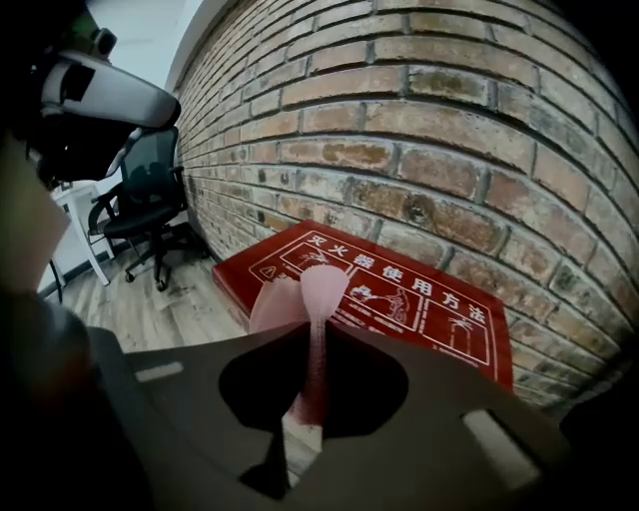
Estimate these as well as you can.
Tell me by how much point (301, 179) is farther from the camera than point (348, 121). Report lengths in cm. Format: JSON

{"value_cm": 9.6}

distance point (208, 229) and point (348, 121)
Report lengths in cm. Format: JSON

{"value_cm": 103.3}

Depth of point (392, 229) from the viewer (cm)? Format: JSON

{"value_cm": 22.0}

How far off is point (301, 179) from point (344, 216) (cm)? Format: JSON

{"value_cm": 11.9}

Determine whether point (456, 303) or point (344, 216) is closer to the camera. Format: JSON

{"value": "point (456, 303)"}

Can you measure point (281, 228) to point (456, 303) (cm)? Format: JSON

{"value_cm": 37.5}

